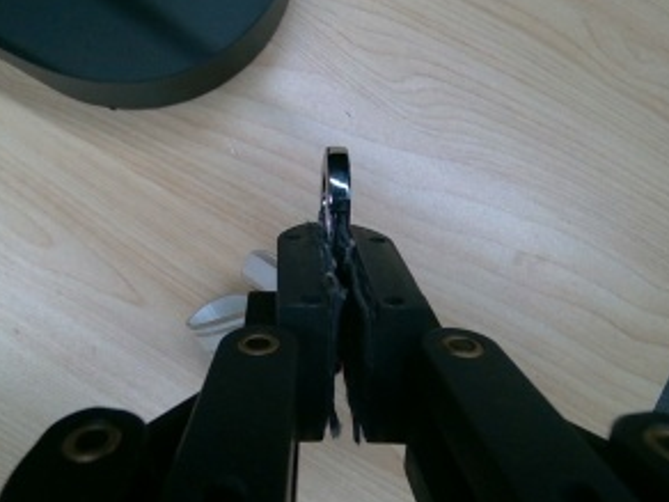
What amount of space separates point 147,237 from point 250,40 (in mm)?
98

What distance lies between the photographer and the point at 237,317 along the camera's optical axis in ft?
0.717

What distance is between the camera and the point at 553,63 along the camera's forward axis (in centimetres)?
25.4

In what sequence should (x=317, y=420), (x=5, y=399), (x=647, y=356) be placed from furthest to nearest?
(x=647, y=356)
(x=5, y=399)
(x=317, y=420)

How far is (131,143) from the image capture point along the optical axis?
0.724ft

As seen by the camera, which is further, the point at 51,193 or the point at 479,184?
the point at 479,184

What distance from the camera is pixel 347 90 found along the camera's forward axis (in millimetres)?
237

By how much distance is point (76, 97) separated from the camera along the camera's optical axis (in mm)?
213

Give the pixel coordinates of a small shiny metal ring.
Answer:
(335, 182)

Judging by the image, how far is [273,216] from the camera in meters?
0.227

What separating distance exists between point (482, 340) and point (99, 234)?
0.622 ft

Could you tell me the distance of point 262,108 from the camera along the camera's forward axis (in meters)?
0.231

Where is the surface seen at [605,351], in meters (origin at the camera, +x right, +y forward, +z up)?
(0.126, 0.244, -0.047)

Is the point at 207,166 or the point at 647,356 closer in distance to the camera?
the point at 207,166

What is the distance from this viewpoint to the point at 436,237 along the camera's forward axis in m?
0.237

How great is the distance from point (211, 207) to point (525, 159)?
151 mm

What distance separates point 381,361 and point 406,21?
211 mm

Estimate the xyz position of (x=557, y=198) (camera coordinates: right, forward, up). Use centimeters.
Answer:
(10.6, 24.8, 2.5)
